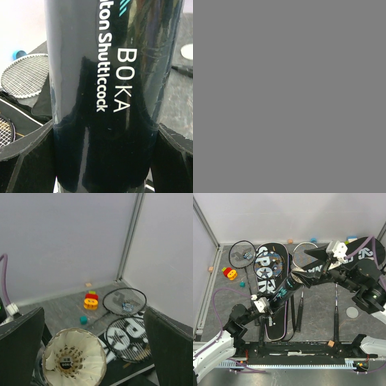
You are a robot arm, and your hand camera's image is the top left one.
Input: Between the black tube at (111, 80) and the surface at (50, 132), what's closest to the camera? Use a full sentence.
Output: Comparing the black tube at (111, 80) with the surface at (50, 132), the nearer to the camera is the black tube at (111, 80).
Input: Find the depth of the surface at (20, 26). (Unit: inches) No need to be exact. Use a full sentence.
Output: Measured from the camera, the surface at (20, 26) is 26 inches away.
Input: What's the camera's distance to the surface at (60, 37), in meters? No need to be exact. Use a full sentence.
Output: In this image, the depth of the surface at (60, 37) is roughly 0.07 meters.
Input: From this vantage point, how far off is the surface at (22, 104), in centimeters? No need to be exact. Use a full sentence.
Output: Relative to the camera, the surface at (22, 104) sits at a depth of 45 centimeters.
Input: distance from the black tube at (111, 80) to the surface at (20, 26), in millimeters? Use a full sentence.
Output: The 3D distance between the black tube at (111, 80) and the surface at (20, 26) comes to 698 millimeters.
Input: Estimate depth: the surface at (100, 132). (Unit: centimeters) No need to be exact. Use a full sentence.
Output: The camera sees the surface at (100, 132) at a depth of 8 centimeters.
